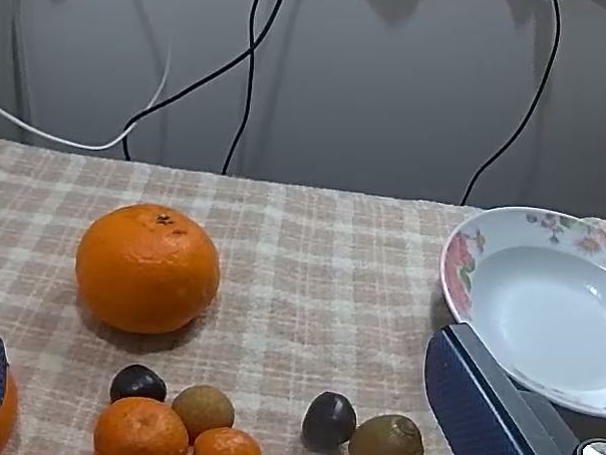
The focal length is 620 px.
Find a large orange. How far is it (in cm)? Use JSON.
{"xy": [146, 265], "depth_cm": 29.5}
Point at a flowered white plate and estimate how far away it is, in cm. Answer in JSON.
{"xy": [581, 319], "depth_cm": 33.3}
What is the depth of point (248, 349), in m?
0.314
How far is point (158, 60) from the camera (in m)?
0.593
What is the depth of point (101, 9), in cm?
57.3
